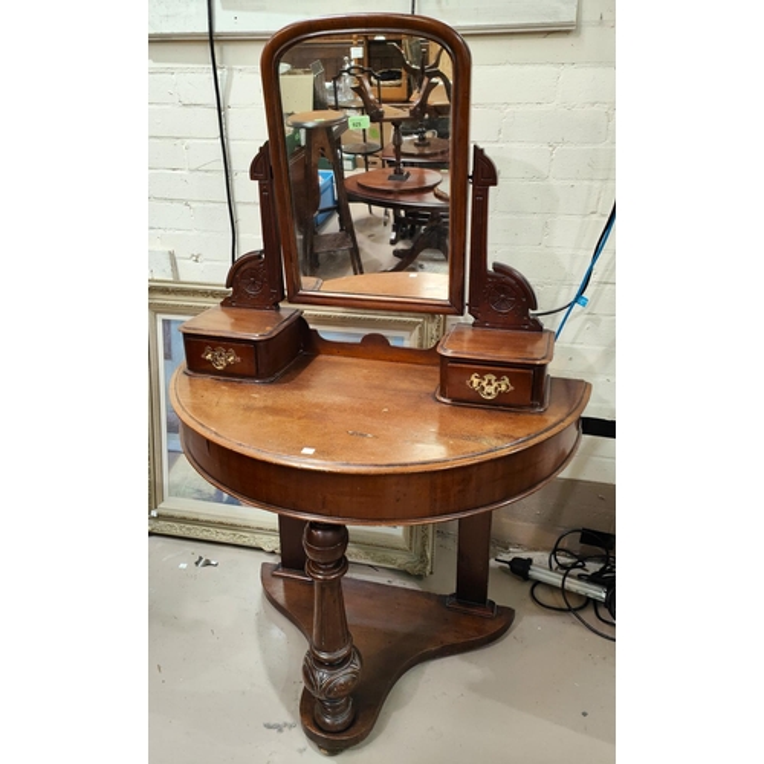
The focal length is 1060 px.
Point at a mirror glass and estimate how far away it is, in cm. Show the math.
Pixel: (372, 161)
Opposite edges: (356, 17), (384, 307)
Size in the image = √((384 − 356)² + (307 − 17)²) = 291 px
True size ≈ 68.0 cm
Distance = focal length × true size / size in the image = 1060 × 68.0 / 291 = 247.7 cm
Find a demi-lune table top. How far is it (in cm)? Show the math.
Pixel: (369, 440)
Opposite edges: (182, 431), (573, 449)
Size in the image = √((573 − 182)² + (449 − 431)²) = 391 px
True size ≈ 84.8 cm
Distance = focal length × true size / size in the image = 1060 × 84.8 / 391 = 229.9 cm
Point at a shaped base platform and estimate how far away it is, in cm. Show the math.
Pixel: (381, 640)
Opposite edges: (307, 637), (512, 619)
Size in the image = √((512 − 307)² + (637 − 619)²) = 206 px
True size ≈ 56.8 cm
Distance = focal length × true size / size in the image = 1060 × 56.8 / 206 = 292.3 cm
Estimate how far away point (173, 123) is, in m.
2.962
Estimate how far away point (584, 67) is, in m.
2.624
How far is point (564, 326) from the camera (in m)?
2.922
